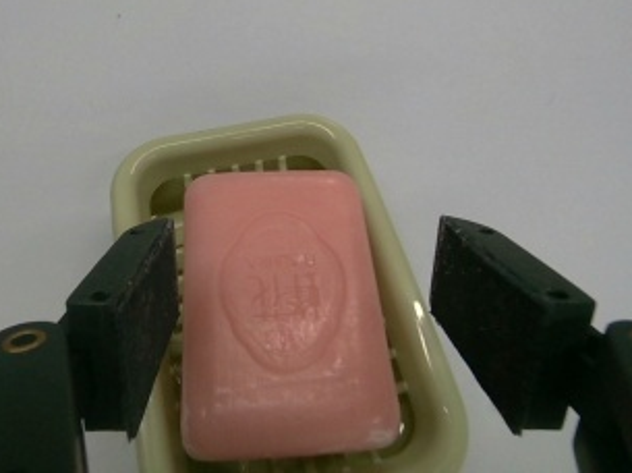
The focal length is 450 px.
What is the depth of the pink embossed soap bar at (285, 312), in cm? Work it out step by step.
True span ≈ 4.7 cm
Endpoints: (186, 318), (380, 308)
Span in pixels = √((380 - 186)² + (318 - 308)²) = 194 px
Depth = focal length × true span / span in pixels = 450 × 4.7 / 194 = 10.9 cm
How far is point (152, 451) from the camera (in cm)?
11.2
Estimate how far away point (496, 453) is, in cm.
14.0
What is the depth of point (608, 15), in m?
0.23
